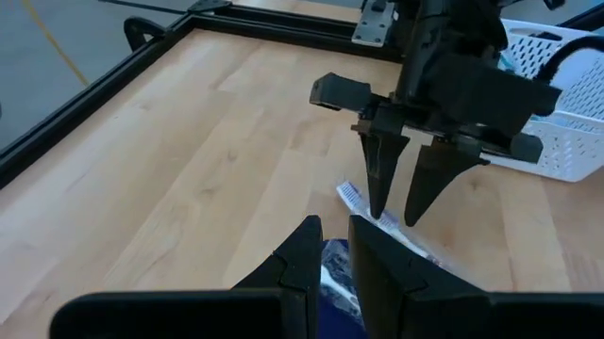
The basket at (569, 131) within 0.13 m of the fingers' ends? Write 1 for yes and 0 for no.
0
